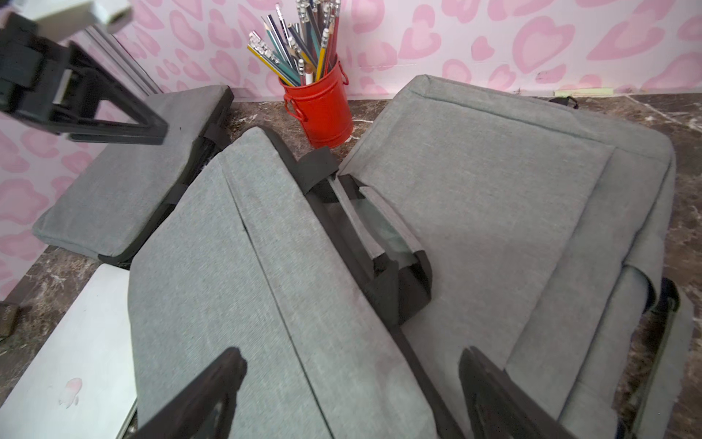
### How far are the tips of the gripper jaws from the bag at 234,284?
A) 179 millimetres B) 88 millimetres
A

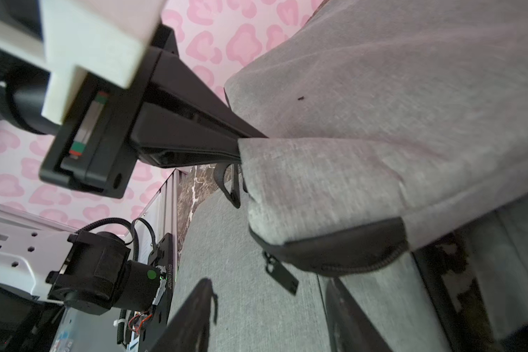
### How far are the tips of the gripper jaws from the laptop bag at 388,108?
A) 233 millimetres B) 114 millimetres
B

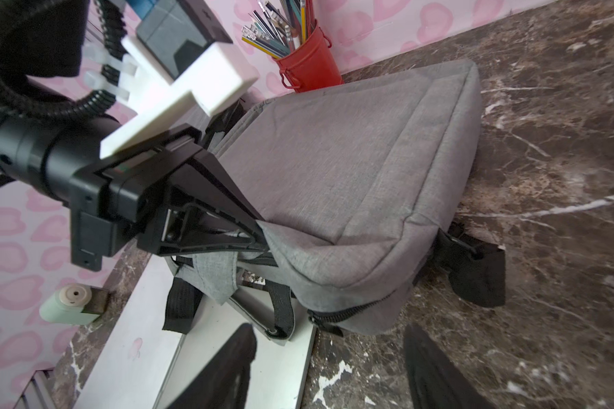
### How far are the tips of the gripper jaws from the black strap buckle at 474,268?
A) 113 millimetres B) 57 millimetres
A

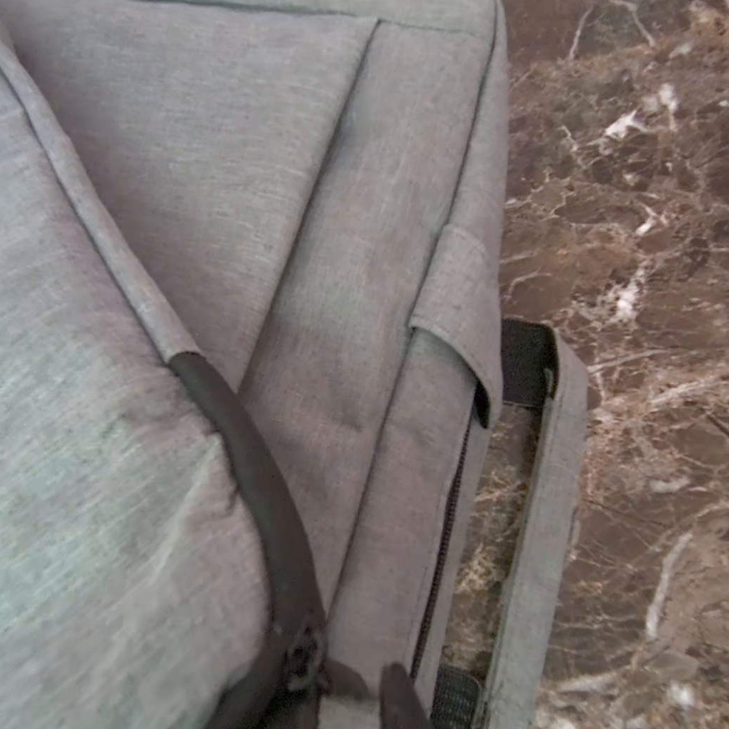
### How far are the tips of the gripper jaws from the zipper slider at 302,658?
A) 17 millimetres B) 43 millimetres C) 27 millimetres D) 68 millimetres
A

